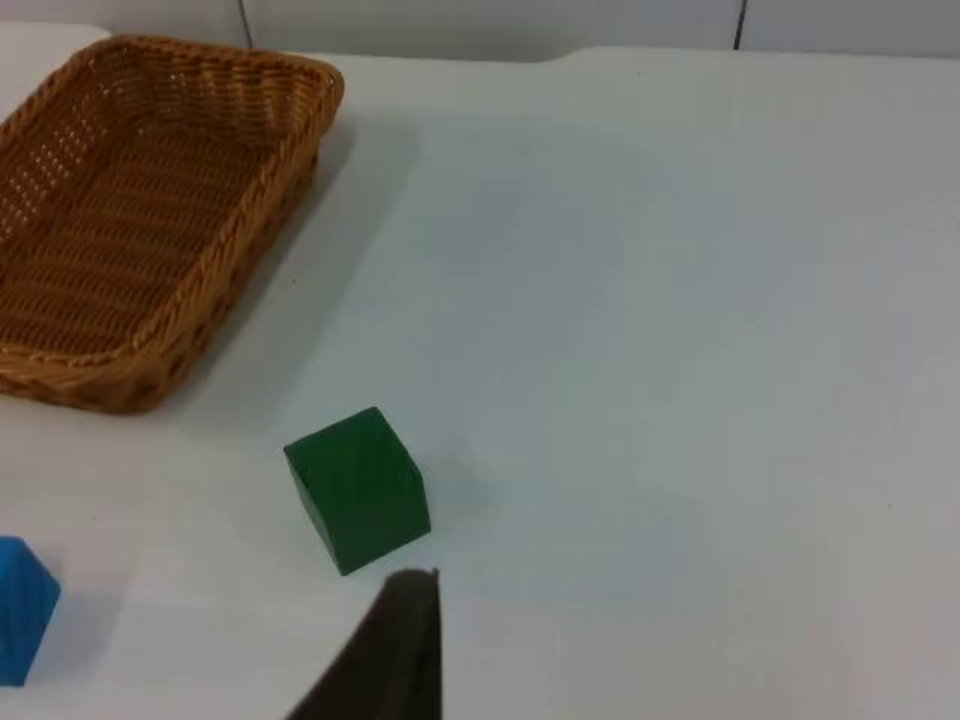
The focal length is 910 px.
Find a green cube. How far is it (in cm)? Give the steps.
Location: (356, 489)
Edge pixels: (330, 426), (394, 550)
Apparent size = sqrt((394 - 330)^2 + (550 - 426)^2) = 140 px
True size ≈ 6.6 cm
Distance from the camera = focal length * true size / apparent size = 910 * 6.6 / 140 = 42.9 cm
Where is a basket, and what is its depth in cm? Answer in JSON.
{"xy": [152, 209], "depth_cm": 59.7}
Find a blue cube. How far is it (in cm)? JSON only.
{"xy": [23, 606], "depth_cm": 40.3}
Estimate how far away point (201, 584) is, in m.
0.434
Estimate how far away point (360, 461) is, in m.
0.416
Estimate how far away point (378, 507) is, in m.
0.408
